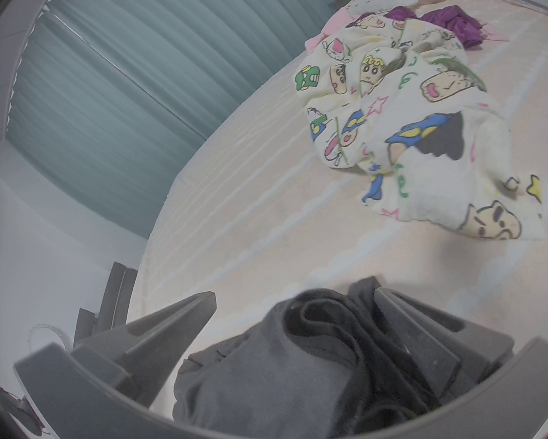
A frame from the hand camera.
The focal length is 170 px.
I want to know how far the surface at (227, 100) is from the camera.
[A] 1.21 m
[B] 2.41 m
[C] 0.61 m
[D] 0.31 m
A
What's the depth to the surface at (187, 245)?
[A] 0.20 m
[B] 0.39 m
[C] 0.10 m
B
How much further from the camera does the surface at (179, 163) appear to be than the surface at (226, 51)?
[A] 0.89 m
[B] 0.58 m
B
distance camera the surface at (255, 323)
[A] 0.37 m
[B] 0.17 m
B
